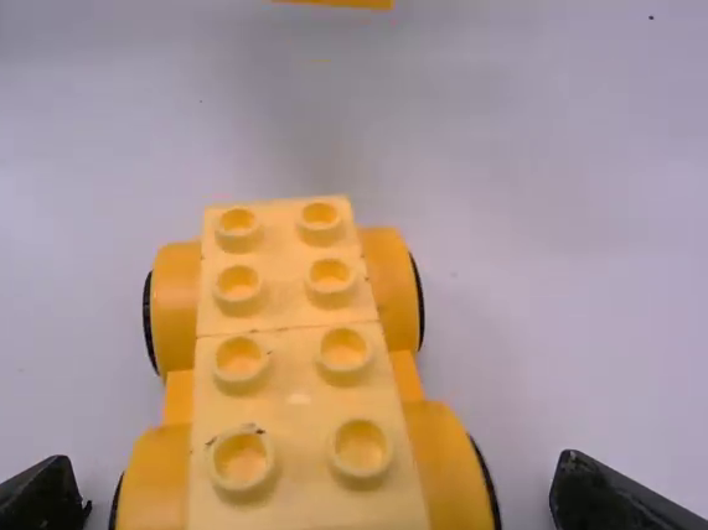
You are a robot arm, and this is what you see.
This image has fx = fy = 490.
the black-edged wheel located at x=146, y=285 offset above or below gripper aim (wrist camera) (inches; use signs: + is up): 1
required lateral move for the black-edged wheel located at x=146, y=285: left
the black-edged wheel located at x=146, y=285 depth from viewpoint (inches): 4
